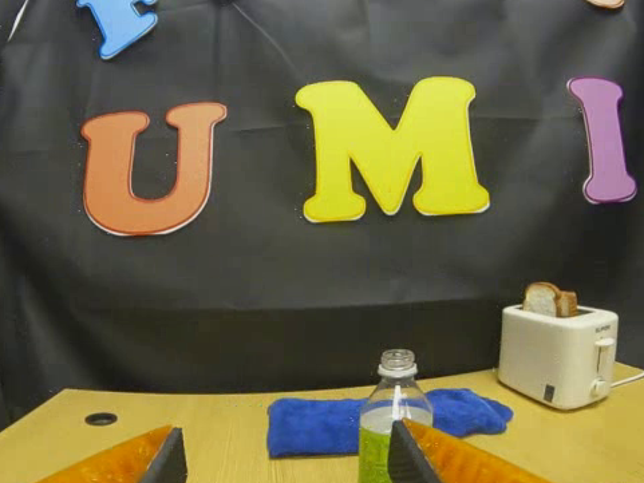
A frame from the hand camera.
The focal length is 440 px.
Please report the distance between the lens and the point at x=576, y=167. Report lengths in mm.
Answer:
701
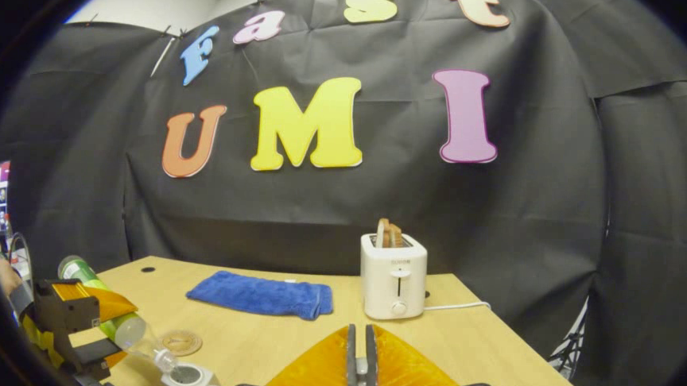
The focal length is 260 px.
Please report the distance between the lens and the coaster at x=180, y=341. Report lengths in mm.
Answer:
332
